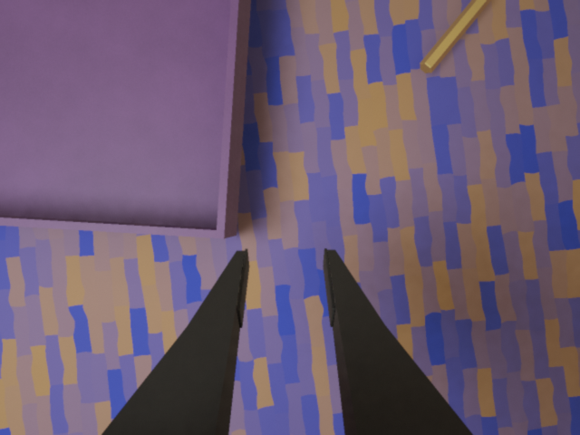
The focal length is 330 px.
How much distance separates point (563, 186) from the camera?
18.8cm

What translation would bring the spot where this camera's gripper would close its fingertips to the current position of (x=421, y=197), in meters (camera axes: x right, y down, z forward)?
(0.076, -0.025, 0.080)

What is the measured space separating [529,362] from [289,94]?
0.667ft

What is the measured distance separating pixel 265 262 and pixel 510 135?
0.514 feet

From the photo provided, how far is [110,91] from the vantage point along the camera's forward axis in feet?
0.609

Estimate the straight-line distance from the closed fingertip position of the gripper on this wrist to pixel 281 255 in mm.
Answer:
80

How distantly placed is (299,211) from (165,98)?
0.323ft

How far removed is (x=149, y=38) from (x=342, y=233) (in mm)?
154

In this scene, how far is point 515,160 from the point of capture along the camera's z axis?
188 mm

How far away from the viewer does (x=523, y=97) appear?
18.9 centimetres

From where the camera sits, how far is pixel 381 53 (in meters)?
0.189

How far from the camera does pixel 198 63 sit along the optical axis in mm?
186

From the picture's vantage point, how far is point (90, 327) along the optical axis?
18.7cm

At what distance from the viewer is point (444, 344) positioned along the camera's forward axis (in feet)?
0.612

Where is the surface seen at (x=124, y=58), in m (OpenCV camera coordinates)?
(-0.093, -0.089, 0.186)

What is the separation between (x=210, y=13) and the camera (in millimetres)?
186

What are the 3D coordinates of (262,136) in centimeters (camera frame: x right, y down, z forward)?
(-1.6, -4.6, 18.8)

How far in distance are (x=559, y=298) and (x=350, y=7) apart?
20.3cm

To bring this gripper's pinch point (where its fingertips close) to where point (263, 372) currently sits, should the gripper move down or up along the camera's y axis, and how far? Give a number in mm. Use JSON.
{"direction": "down", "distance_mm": 75}

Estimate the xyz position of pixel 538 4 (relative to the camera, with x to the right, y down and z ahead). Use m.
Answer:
(0.142, -0.122, 0.189)

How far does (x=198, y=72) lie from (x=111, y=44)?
0.170 ft

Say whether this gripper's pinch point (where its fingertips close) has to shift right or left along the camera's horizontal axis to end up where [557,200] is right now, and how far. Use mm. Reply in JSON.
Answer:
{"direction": "right", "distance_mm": 153}
